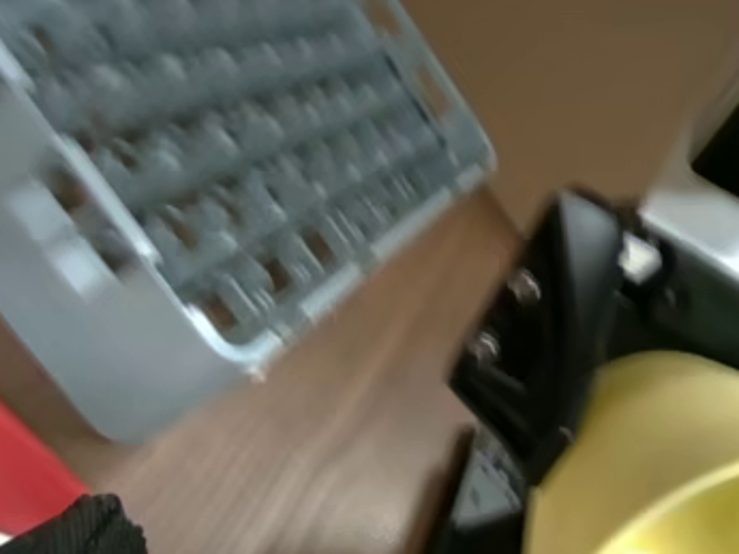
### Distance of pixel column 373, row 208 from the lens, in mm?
642 millimeters

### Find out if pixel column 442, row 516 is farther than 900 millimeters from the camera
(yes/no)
no

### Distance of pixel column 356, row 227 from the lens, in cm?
60.8 centimeters

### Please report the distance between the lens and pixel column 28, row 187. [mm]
354 millimeters

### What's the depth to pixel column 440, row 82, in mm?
744 millimeters

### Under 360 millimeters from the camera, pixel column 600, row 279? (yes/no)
yes

